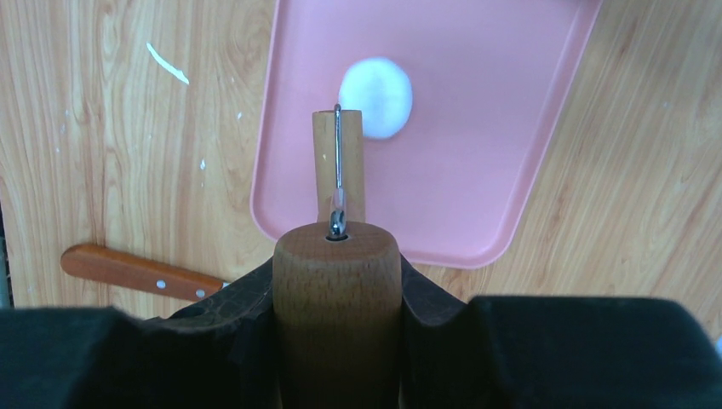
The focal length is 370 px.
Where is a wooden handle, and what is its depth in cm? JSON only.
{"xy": [91, 262], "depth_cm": 27.1}
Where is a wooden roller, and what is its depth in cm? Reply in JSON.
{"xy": [337, 276], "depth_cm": 8.0}
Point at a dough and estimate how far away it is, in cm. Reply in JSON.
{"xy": [375, 93], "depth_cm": 25.3}
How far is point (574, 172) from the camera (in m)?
0.316
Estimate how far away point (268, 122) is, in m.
0.267
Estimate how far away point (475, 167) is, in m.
0.300
